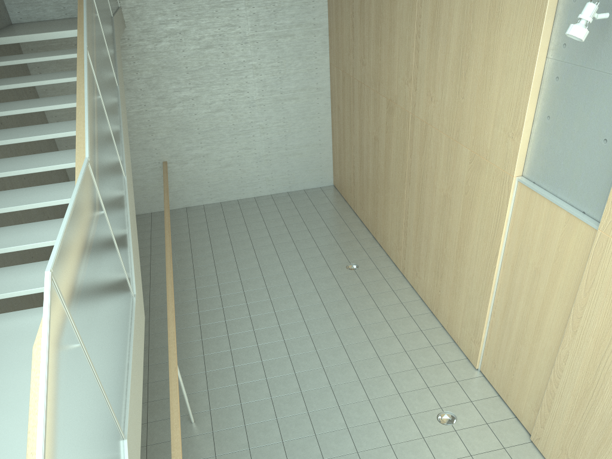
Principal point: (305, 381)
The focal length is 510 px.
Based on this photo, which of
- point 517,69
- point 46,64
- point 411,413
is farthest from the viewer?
point 46,64

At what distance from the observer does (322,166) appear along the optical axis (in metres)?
9.59

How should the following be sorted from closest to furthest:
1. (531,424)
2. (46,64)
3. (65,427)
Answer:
(65,427), (531,424), (46,64)

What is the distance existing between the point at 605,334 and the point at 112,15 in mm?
6698

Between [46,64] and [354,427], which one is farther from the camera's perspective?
[46,64]

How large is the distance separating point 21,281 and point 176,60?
5.87m

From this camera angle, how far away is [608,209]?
3.22m

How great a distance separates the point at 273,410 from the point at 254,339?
1.30 meters

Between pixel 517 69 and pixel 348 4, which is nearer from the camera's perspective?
pixel 517 69

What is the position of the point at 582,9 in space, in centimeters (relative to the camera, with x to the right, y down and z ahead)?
(174, -235, 320)

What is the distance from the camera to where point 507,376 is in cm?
490

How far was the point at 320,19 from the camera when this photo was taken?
26.6ft

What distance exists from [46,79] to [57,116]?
3.03 metres

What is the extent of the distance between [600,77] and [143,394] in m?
4.77

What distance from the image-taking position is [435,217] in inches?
224

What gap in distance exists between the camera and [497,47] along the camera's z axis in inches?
158

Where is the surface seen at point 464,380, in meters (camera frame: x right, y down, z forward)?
(1.67, -0.01, 5.35)

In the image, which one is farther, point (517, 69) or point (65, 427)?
point (517, 69)

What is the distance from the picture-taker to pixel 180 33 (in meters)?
7.83

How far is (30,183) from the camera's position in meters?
6.76

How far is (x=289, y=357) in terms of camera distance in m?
5.85

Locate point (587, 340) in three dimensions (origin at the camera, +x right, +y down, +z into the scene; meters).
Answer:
(2.02, -0.30, 3.65)

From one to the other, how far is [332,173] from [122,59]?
156 inches
